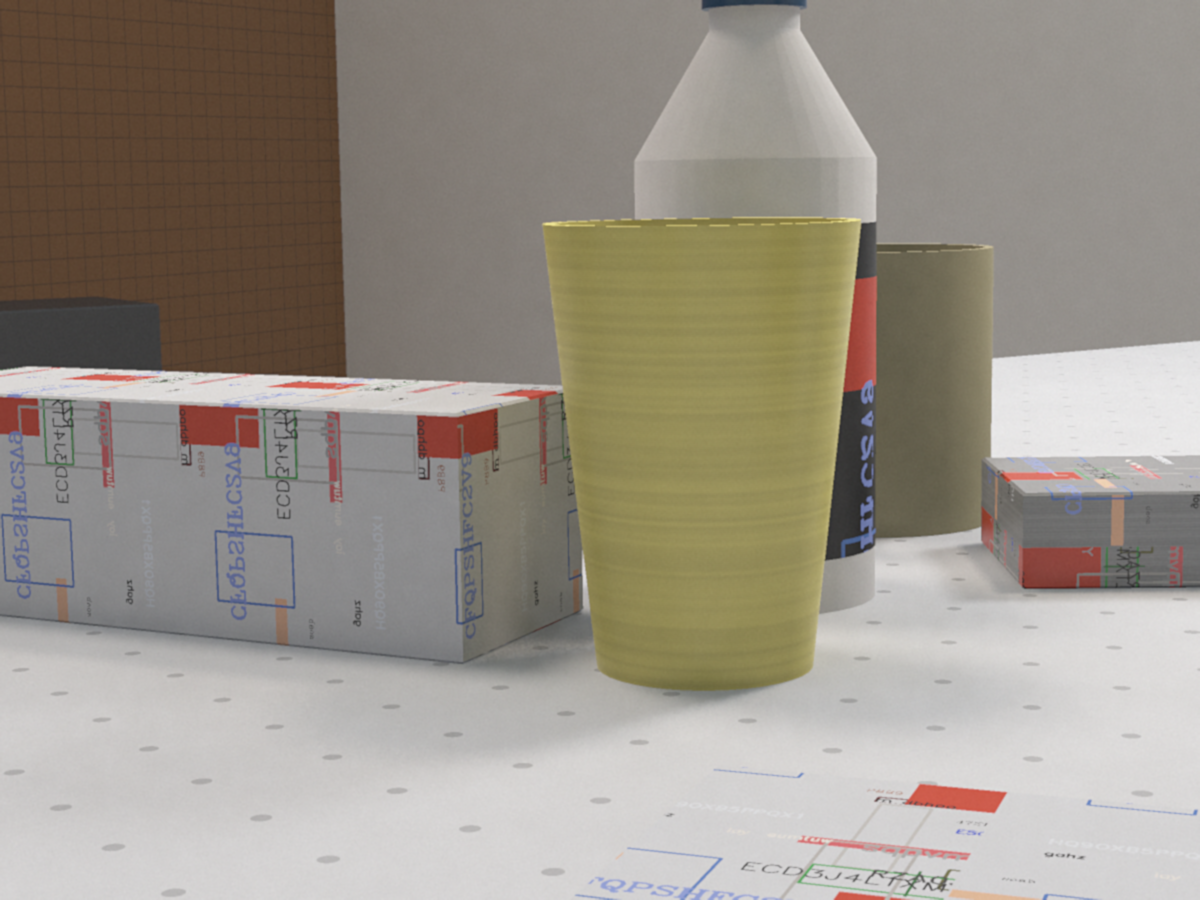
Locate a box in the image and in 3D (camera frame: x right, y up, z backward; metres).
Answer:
[289, 509], at (-0.082, -0.016, -0.535)

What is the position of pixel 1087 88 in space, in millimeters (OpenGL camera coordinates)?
(961, 713, -4007)

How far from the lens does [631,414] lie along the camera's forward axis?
1.567ft

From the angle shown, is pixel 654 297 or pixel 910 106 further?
pixel 910 106

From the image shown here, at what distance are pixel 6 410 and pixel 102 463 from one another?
3.6 centimetres

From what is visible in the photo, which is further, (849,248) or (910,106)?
(910,106)

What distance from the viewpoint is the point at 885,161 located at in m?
4.24

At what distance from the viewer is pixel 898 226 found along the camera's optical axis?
4243mm

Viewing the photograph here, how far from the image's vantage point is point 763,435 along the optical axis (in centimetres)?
47.6

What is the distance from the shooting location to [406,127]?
15.887ft

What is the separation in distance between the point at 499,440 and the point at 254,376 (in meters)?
0.12

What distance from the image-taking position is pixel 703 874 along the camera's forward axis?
360 mm

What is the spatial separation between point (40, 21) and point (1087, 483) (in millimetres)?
3807

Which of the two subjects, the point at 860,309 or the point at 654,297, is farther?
the point at 860,309

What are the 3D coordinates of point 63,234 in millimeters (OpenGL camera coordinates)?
(-1103, 443, -4179)

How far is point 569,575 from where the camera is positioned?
571 millimetres

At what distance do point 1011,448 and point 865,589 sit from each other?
0.34 metres

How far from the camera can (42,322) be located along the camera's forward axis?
3499 millimetres
